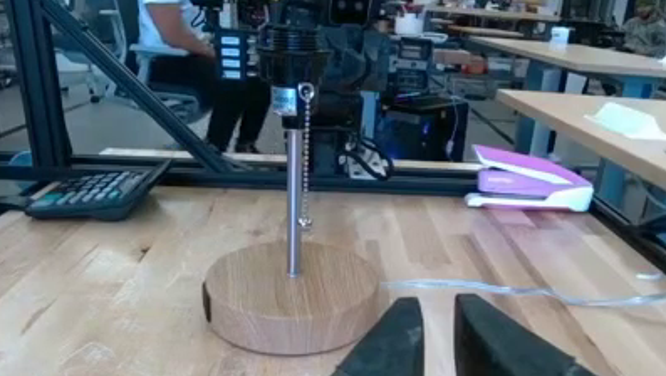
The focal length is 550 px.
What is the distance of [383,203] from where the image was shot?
0.687m

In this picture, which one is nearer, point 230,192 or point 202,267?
point 202,267

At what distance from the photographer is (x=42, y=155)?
2.293 feet

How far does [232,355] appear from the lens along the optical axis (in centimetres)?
37.2

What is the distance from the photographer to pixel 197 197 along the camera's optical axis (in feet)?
2.224

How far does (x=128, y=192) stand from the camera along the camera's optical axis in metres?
0.613

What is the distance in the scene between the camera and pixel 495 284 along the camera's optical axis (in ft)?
1.590

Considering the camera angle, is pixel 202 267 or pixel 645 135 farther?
pixel 645 135

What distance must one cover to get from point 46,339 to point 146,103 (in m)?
0.360

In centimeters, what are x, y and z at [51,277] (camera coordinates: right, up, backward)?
(-23.7, -7.7, -47.2)

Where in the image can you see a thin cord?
[549,292]

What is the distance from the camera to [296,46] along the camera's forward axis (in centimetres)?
37.7

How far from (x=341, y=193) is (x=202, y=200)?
17.5cm

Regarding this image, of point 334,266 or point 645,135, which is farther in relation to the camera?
point 645,135

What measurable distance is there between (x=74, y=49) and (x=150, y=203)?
197 millimetres

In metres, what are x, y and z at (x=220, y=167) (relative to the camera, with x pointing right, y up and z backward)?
(-0.141, 0.025, -0.711)

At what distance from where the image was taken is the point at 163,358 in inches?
14.49

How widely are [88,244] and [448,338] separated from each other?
35.8cm
